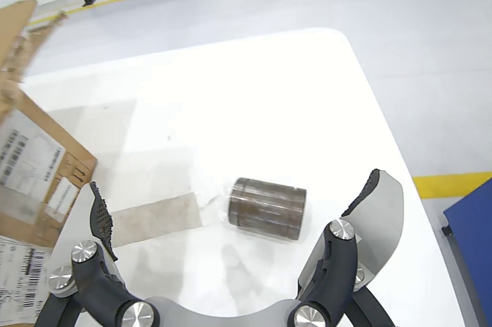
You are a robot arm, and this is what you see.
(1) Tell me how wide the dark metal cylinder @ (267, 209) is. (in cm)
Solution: about 7.2 cm
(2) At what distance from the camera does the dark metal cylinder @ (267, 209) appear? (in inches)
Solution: about 8.8 in
